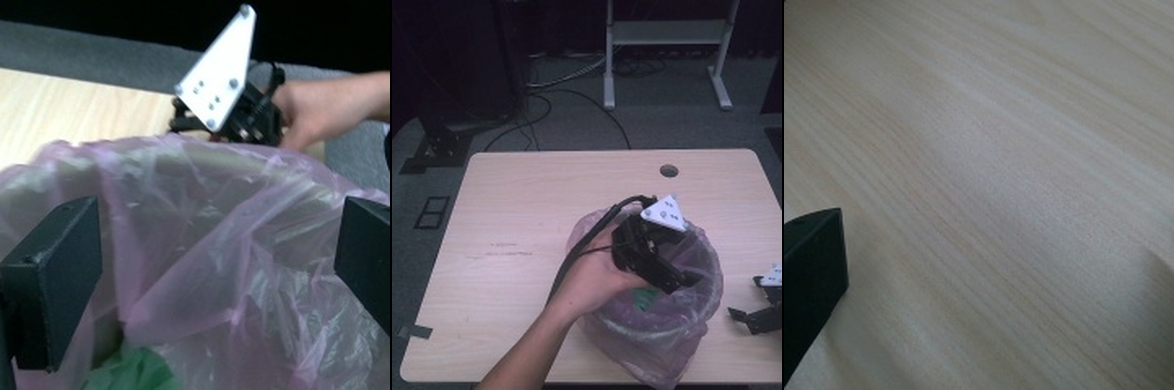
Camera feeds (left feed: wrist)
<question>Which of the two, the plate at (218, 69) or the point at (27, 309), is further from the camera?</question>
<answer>the plate at (218, 69)</answer>
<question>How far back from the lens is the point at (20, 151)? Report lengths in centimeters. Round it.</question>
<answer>39 centimeters</answer>
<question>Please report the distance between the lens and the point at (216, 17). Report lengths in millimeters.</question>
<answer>1377 millimeters</answer>
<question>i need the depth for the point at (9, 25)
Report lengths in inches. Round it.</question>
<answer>65 inches</answer>
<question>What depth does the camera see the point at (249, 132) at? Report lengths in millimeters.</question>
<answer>290 millimeters</answer>
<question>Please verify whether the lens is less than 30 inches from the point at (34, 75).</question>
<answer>yes</answer>
